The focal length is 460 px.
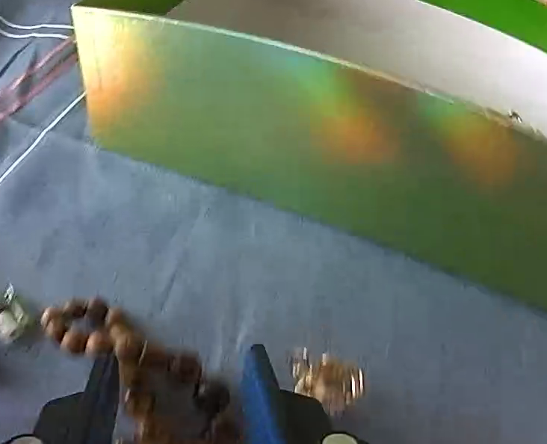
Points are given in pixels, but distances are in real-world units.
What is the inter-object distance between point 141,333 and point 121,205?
0.06 m

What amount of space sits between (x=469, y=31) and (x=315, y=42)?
0.11 m

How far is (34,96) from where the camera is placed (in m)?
0.22

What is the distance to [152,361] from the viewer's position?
136 mm

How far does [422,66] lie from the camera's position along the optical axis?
28.1 cm

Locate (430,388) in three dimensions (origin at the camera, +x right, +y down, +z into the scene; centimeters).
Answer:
(5.6, 5.6, 14.6)

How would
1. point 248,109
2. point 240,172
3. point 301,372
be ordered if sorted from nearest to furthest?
point 301,372, point 248,109, point 240,172

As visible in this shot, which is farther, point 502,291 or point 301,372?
point 502,291

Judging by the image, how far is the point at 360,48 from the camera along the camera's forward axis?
0.28 meters

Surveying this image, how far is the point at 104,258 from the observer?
0.530 feet

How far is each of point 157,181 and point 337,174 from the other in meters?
0.08

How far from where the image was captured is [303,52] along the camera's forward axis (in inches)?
5.29

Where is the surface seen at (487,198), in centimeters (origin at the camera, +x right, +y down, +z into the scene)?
(7.4, -0.9, 14.7)

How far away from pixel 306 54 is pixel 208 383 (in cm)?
10.5

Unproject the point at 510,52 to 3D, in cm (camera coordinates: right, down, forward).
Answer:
(17.0, -11.6, 27.6)

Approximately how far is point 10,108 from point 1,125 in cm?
1.4

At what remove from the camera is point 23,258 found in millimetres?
155

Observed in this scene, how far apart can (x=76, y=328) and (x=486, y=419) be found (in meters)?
0.14

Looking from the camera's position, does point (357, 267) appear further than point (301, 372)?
Yes

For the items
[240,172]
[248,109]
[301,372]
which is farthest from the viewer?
[240,172]

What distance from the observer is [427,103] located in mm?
131

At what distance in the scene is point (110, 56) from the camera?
0.16 m
